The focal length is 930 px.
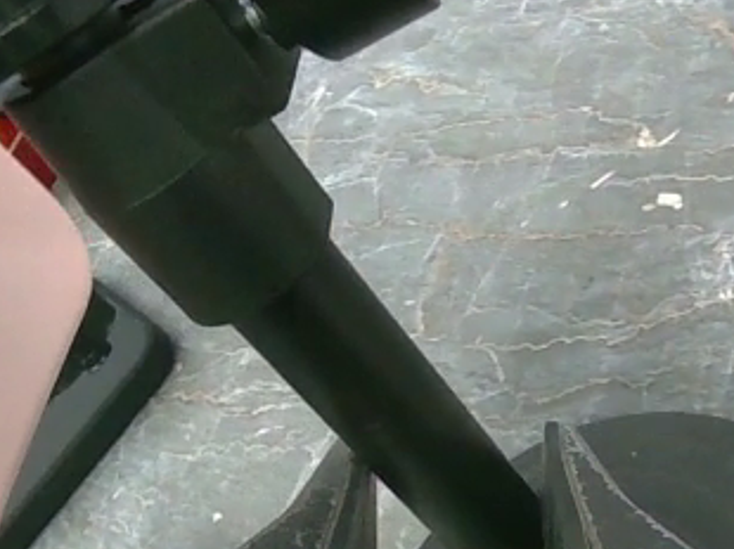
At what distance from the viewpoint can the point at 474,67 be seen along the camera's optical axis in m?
0.32

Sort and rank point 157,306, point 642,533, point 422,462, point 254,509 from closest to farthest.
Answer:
1. point 642,533
2. point 422,462
3. point 254,509
4. point 157,306

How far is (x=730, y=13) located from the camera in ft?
0.90

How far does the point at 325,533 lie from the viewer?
9.8 centimetres

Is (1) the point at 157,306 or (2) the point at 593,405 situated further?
(1) the point at 157,306

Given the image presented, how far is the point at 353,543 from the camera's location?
0.10 meters

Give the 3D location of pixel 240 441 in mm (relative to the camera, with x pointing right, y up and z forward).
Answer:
(-37, -50, 281)

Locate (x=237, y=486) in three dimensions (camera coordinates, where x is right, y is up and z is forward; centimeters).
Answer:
(-3.7, -6.1, 27.1)

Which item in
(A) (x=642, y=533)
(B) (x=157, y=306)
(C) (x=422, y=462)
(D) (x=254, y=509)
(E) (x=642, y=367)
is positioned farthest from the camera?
(B) (x=157, y=306)

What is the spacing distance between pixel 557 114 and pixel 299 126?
4.27 inches

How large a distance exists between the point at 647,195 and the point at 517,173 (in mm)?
45

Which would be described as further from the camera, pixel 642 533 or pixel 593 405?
pixel 593 405

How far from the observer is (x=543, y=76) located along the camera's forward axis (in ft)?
0.99

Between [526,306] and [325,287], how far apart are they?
0.14 m

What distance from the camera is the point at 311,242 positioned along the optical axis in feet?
0.37

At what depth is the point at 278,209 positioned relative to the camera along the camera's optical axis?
0.11 meters

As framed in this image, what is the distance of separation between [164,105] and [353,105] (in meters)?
0.25

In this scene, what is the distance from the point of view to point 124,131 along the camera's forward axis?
0.10 m

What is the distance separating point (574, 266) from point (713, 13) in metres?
0.10

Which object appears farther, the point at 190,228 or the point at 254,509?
the point at 254,509

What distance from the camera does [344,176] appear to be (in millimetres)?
326

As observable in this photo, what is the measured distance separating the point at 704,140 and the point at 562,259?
0.05 metres

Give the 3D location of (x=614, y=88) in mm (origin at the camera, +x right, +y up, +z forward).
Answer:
(76, 57, 281)
